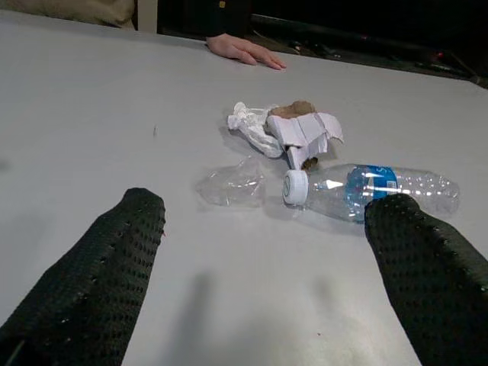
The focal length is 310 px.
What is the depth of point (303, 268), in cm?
22.6
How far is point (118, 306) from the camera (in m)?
0.07
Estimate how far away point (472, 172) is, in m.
0.40
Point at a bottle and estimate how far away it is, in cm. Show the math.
Location: (338, 191)
Opposite edges: (283, 188), (458, 200)
Apparent size = sqrt((458 - 283)^2 + (200 - 188)^2) = 175 px
True size: about 14.8 cm
Distance = focal length * true size / apparent size = 310 * 14.8 / 175 = 26.2 cm
